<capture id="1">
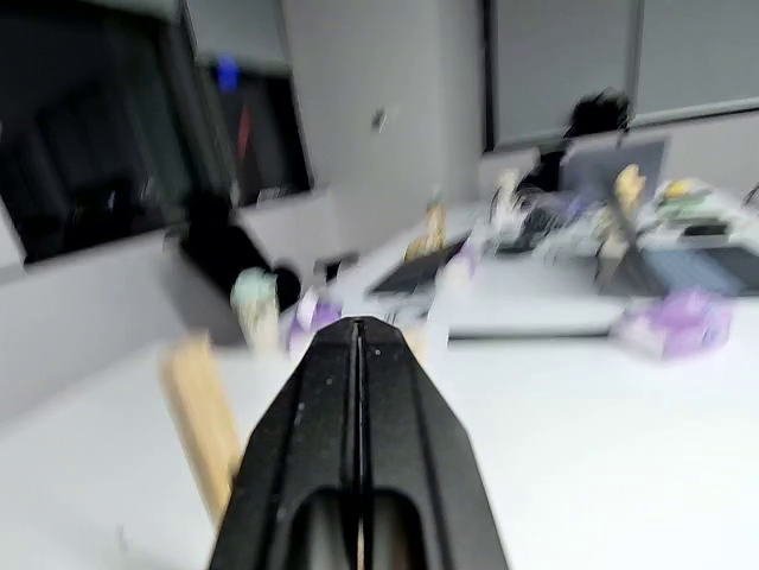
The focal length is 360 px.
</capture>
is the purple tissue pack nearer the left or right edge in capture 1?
right
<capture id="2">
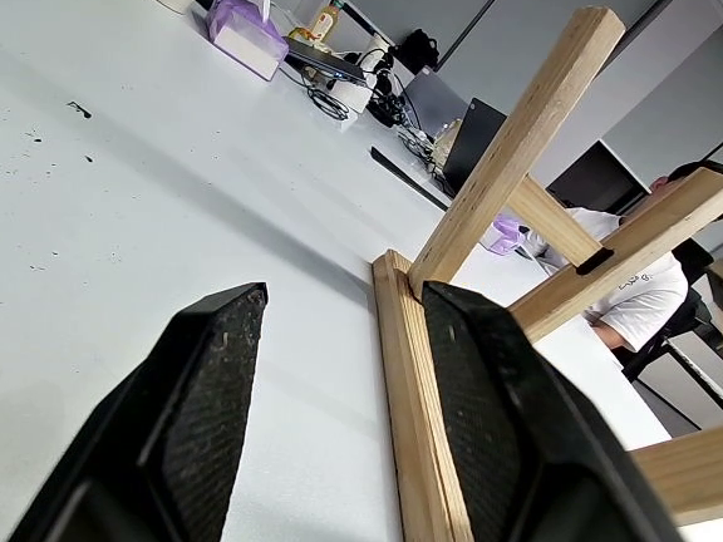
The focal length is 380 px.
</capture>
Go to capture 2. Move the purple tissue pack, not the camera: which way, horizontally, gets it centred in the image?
right
